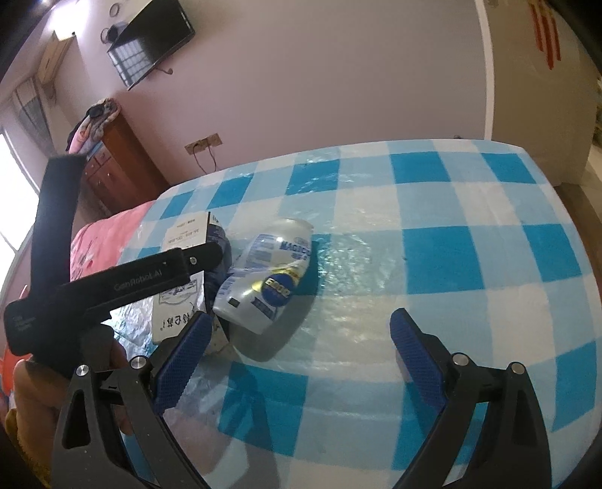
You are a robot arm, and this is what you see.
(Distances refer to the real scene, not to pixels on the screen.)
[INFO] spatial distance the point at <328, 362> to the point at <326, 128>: 130.1 centimeters
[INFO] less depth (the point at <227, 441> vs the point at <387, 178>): the point at <227, 441>
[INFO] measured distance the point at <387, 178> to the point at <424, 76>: 107.4 centimeters
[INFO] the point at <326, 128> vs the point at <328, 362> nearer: the point at <328, 362>
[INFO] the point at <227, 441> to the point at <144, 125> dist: 206.4 centimeters
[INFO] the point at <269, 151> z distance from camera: 139.8 centimeters
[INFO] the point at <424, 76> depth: 76.9 centimeters
